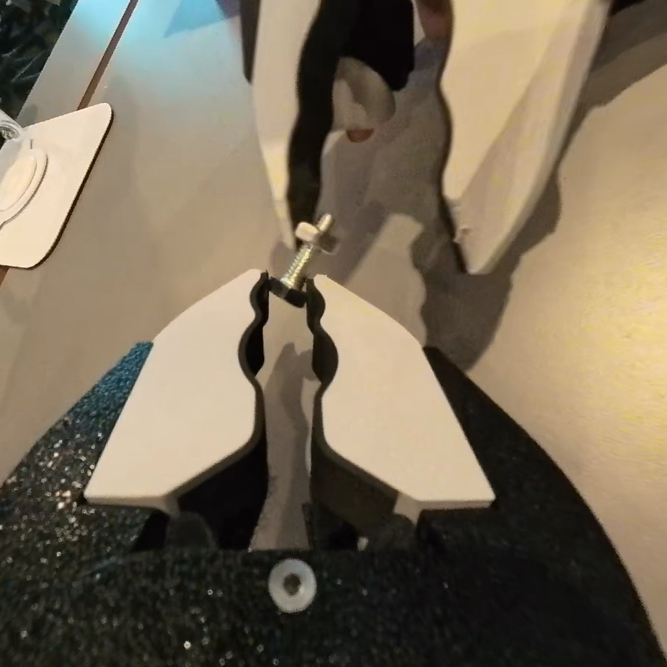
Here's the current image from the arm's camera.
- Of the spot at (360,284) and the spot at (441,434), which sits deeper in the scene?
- I'd go with the spot at (360,284).
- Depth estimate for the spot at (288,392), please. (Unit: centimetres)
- 17.6 cm or so.
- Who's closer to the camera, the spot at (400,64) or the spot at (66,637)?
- The spot at (66,637), it seems.
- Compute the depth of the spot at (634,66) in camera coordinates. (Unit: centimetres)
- That's 15.7 cm.
